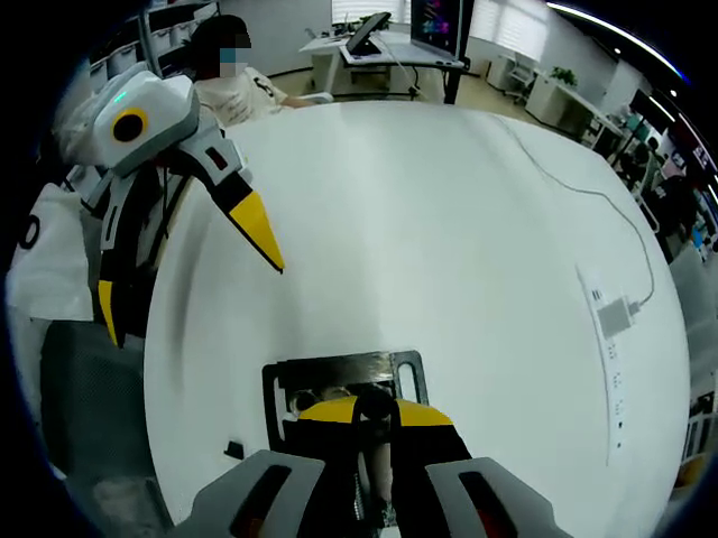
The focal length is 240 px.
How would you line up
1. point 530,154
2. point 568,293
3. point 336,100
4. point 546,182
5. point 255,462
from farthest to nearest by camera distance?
point 336,100 → point 530,154 → point 546,182 → point 568,293 → point 255,462

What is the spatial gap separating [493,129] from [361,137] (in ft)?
0.95

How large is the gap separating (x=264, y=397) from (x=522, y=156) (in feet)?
1.76

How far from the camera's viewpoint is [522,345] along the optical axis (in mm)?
196

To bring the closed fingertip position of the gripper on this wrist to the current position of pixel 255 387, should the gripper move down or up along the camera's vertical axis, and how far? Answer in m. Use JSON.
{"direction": "down", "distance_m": 0.029}

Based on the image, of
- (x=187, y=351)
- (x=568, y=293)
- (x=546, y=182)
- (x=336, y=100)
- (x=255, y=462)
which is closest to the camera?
(x=255, y=462)

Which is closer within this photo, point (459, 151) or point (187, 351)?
point (187, 351)

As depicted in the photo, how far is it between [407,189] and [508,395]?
0.836 feet

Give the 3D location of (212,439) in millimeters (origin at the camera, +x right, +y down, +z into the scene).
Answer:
(-148, 147, 152)

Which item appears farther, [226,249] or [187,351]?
[226,249]

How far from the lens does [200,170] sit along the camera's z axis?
113 millimetres

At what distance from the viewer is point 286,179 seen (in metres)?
0.29

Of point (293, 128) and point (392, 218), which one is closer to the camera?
point (392, 218)

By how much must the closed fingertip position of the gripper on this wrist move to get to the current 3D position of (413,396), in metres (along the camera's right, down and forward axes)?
(0.032, 0.030, 0.052)

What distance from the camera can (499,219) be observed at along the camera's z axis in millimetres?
262

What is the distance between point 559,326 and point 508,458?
0.500 feet

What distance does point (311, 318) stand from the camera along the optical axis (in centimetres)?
20.7

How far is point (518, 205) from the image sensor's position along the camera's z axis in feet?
0.90

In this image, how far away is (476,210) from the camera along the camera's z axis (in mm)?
266

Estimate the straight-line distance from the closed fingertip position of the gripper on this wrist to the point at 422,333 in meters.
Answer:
0.09

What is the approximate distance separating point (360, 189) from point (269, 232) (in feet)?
0.59

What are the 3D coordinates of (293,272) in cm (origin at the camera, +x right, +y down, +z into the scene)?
(-7.5, -1.1, 22.6)

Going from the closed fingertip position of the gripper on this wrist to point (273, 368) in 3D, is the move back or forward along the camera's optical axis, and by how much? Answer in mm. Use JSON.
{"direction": "forward", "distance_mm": 57}

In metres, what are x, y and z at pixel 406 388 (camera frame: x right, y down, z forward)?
(0.031, 0.085, 0.181)

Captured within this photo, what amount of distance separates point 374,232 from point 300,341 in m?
0.13

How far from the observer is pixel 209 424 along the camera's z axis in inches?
6.25

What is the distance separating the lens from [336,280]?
0.733ft
